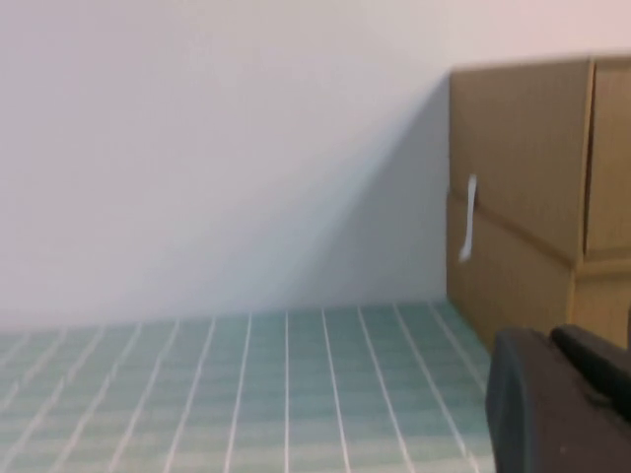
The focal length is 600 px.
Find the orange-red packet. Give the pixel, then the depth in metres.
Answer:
Orange-red packet not found
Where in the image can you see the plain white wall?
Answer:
(198, 148)
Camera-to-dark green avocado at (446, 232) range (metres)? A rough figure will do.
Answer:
Not in frame
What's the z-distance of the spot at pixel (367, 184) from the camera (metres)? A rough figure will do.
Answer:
0.74
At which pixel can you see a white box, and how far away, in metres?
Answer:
Not in the image
